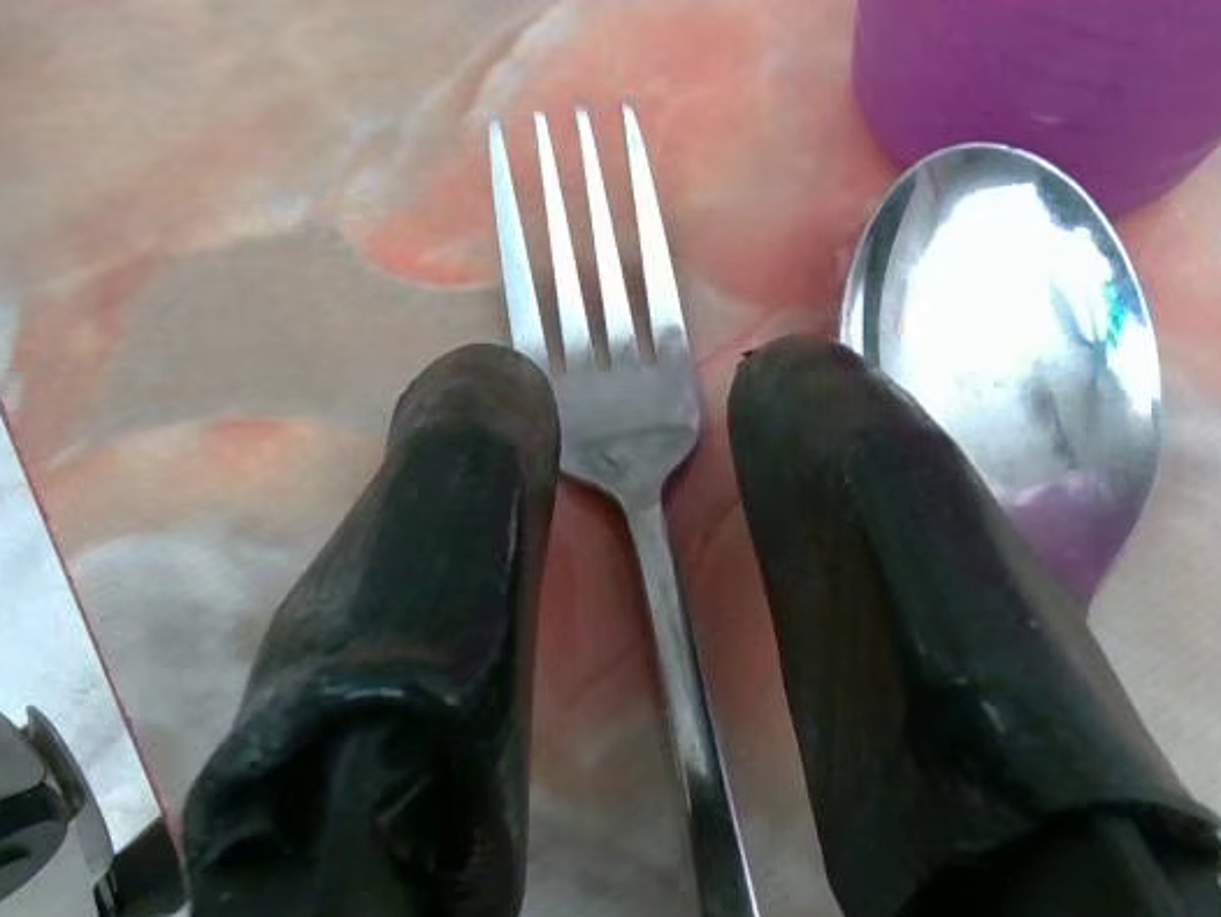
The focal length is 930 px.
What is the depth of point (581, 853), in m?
0.097
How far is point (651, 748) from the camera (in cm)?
10.2
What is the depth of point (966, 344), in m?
0.103
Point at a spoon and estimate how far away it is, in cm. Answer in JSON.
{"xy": [1010, 326], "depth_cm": 10.4}
